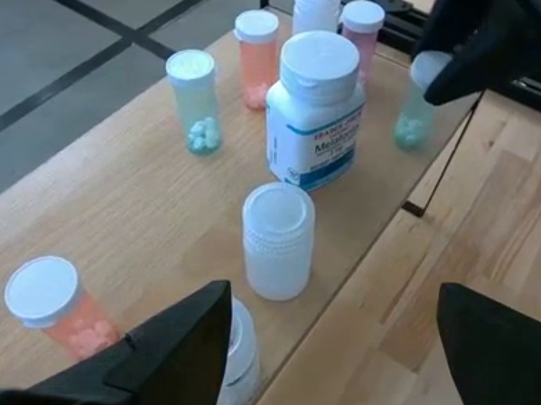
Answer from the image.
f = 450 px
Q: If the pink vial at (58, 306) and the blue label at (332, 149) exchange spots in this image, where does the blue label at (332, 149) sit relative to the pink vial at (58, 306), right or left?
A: Left
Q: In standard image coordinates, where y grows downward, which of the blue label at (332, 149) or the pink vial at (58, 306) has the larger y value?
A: The pink vial
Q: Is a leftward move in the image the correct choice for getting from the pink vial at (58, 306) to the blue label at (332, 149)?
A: No
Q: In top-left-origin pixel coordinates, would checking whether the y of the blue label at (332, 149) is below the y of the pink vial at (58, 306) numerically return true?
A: Yes
